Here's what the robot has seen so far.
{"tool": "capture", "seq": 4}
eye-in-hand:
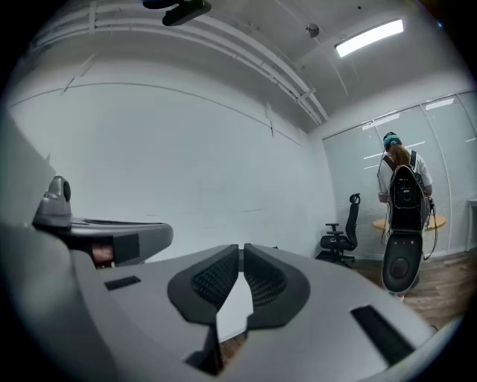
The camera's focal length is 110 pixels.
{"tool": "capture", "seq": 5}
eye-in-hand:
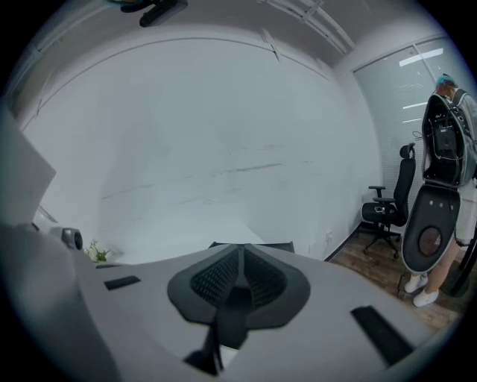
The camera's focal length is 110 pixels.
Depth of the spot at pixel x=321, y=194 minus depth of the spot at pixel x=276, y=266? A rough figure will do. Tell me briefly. About 73 centimetres further away.
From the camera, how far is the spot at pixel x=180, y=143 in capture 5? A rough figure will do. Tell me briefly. Around 45 centimetres.
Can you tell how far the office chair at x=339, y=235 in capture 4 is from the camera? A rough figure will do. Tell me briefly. 128 centimetres, roughly.
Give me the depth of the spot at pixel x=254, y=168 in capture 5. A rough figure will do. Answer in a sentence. The depth is 58 centimetres.
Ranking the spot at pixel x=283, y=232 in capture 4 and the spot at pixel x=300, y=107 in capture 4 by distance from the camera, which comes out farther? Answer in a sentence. The spot at pixel x=300, y=107 in capture 4 sits farther back.
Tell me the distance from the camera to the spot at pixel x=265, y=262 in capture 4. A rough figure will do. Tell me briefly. About 7 centimetres.
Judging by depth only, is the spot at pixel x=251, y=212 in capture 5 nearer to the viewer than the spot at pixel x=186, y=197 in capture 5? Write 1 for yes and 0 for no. 0
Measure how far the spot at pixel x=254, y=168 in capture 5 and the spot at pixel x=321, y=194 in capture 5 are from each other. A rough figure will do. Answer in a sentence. I get 64 centimetres.
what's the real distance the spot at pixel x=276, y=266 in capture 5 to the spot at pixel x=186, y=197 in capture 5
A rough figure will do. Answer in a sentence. They're about 49 centimetres apart.
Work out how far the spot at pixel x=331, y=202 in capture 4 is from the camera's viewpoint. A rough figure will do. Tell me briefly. Approximately 182 centimetres.
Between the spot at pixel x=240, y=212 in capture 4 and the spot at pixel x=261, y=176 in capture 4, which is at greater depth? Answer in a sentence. My answer is the spot at pixel x=261, y=176 in capture 4.
